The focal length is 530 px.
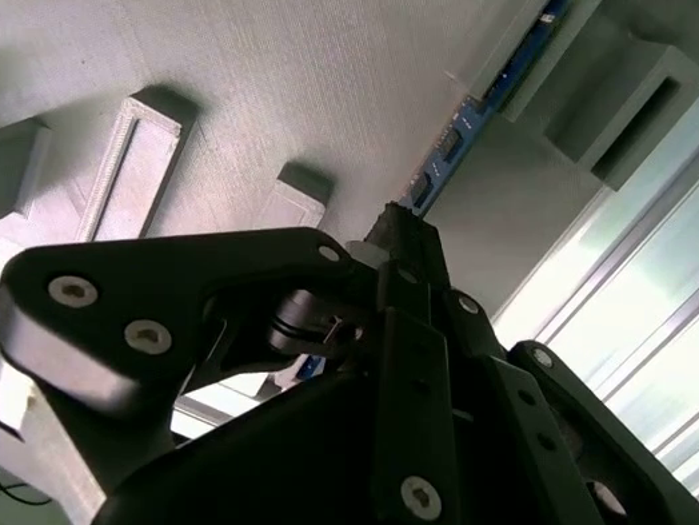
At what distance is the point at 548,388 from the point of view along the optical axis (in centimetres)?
11.3

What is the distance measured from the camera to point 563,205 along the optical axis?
0.560 ft

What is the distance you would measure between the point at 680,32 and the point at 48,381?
6.82 inches

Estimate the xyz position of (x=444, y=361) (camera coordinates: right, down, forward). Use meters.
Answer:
(0.017, 0.018, 0.095)

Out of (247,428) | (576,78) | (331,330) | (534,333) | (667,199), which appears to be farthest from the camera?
(534,333)

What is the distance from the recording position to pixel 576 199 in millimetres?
169

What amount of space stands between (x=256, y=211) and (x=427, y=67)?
0.230 feet

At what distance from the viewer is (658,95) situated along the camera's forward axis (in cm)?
13.4

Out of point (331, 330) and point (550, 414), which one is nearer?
point (550, 414)

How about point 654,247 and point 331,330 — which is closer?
point 331,330

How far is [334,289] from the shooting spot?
0.372ft

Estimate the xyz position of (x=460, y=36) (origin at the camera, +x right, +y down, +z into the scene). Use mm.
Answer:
(31, -64, 150)

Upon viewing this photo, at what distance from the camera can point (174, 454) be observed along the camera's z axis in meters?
0.066

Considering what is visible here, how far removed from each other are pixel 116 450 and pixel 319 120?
11.7cm

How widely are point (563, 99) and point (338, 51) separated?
0.068 meters

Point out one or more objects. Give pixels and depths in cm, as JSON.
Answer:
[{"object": "grey plastic holder block", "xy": [151, 163], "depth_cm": 16.1}]

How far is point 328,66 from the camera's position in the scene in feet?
0.509

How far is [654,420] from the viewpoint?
215mm
